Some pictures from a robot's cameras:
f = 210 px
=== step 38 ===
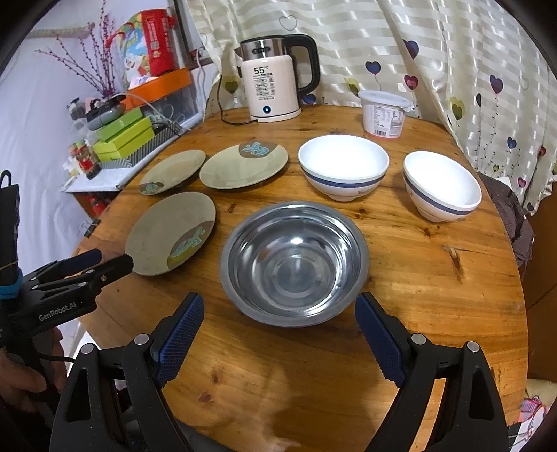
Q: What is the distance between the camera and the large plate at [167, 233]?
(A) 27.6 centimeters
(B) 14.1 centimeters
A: (A) 27.6 centimeters
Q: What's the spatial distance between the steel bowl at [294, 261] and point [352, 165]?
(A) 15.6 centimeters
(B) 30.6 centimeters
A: (A) 15.6 centimeters
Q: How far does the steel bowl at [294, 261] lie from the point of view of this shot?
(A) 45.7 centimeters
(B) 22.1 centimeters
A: (B) 22.1 centimeters
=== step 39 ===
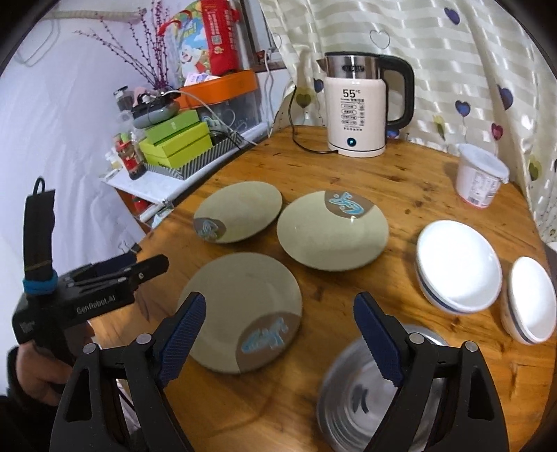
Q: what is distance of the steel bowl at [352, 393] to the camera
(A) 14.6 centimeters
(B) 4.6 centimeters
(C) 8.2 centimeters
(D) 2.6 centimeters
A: (A) 14.6 centimeters
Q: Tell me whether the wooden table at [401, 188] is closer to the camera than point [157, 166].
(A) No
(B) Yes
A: (B) Yes
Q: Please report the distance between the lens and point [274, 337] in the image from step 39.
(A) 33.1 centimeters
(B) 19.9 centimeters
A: (B) 19.9 centimeters
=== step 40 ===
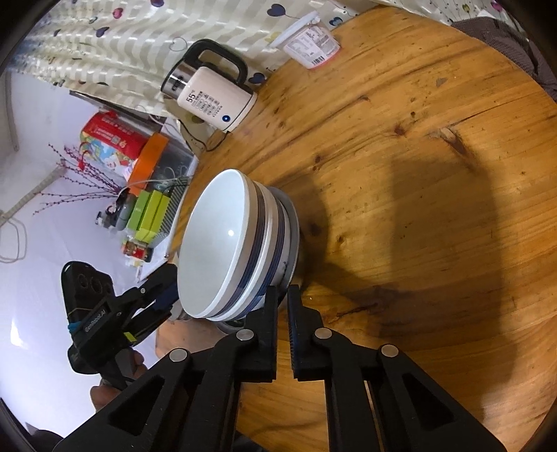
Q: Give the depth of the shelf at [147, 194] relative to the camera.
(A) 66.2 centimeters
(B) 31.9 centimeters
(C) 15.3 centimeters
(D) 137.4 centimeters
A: (A) 66.2 centimeters
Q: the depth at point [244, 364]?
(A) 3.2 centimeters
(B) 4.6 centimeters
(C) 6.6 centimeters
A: (C) 6.6 centimeters
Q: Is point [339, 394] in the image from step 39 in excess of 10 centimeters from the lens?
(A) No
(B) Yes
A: (B) Yes
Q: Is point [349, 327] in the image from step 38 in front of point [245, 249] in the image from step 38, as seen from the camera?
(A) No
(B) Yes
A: (B) Yes
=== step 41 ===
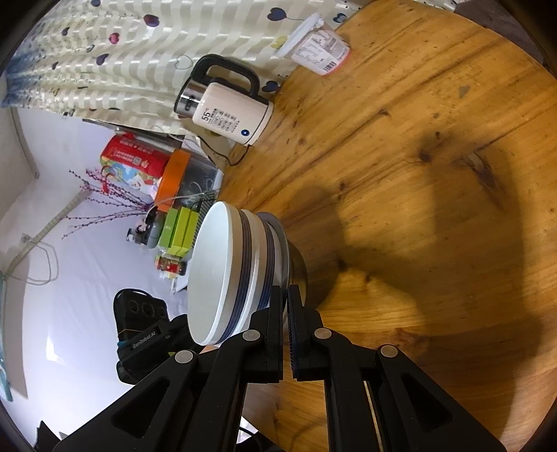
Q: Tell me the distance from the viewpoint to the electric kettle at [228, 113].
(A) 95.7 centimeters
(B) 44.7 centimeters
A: (B) 44.7 centimeters
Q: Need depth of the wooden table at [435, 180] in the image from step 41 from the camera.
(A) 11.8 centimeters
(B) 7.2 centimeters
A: (A) 11.8 centimeters
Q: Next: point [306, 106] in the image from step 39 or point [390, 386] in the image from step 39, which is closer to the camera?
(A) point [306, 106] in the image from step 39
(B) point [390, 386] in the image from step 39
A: (B) point [390, 386] in the image from step 39
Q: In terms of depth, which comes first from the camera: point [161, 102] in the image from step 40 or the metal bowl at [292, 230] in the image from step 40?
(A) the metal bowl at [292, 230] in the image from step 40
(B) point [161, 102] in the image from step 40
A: (A) the metal bowl at [292, 230] in the image from step 40
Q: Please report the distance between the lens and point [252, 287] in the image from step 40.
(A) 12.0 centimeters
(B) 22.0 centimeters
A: (A) 12.0 centimeters
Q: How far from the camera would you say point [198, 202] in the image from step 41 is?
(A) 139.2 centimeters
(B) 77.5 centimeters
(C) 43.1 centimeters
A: (B) 77.5 centimeters
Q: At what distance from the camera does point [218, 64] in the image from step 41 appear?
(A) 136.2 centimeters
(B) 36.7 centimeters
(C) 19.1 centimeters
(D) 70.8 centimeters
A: (B) 36.7 centimeters
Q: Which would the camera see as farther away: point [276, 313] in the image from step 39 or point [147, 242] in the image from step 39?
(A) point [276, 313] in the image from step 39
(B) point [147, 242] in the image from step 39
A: (B) point [147, 242] in the image from step 39
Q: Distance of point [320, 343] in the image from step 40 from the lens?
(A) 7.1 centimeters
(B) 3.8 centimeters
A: (A) 7.1 centimeters
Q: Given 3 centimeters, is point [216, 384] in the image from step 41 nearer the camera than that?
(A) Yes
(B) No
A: (B) No
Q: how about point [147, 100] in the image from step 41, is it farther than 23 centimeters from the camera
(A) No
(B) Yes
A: (B) Yes
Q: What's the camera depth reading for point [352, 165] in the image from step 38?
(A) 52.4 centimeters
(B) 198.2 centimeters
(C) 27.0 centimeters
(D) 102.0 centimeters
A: (C) 27.0 centimeters
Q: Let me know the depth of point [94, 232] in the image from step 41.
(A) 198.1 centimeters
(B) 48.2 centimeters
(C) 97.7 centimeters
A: (C) 97.7 centimeters
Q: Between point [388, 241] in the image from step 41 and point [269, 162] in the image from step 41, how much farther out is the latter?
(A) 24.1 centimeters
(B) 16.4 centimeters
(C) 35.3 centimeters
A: (A) 24.1 centimeters
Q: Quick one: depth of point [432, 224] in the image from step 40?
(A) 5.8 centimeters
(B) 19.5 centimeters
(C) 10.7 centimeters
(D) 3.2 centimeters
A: (C) 10.7 centimeters
